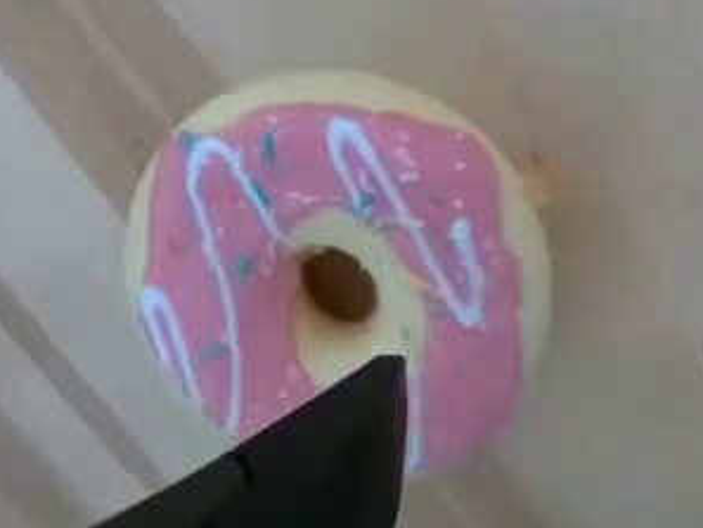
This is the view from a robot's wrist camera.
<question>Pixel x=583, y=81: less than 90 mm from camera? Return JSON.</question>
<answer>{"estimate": false}</answer>
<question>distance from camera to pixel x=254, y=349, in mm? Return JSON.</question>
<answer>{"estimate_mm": 150}</answer>
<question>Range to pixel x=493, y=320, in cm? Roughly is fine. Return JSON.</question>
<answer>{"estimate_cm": 14}</answer>
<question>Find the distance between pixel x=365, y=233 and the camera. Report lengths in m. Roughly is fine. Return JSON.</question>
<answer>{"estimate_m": 0.14}</answer>
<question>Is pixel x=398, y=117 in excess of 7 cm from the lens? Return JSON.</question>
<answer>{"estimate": true}</answer>
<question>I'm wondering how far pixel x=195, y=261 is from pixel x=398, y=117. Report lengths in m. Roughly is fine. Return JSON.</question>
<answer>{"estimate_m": 0.05}</answer>
